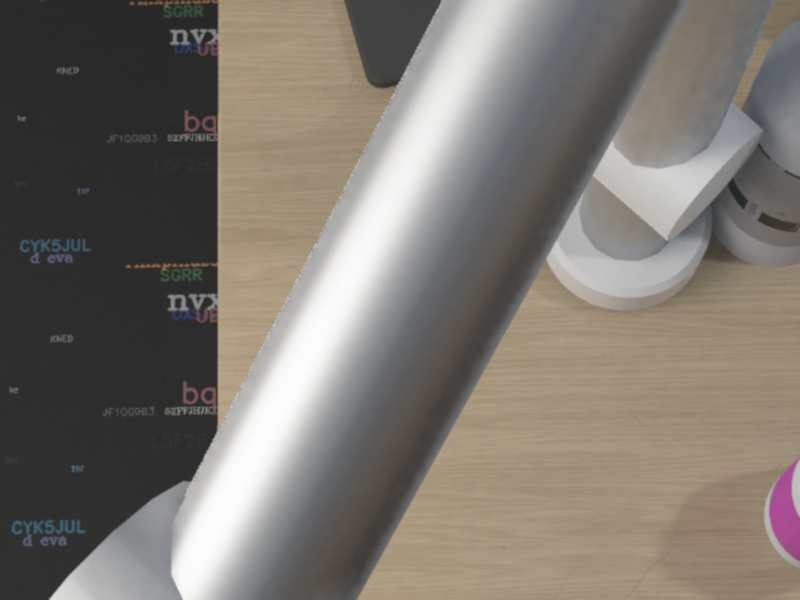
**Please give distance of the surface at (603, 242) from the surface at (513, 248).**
61.3cm.

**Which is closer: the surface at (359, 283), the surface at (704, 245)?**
The surface at (359, 283).

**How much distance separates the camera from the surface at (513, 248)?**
51.5cm.

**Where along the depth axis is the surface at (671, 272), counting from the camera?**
113.6cm.

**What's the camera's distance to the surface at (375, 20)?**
120.0cm.

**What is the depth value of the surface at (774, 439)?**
114.7cm.

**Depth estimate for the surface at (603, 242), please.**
112.3cm.

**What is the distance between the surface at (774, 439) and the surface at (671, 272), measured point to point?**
11.0cm.

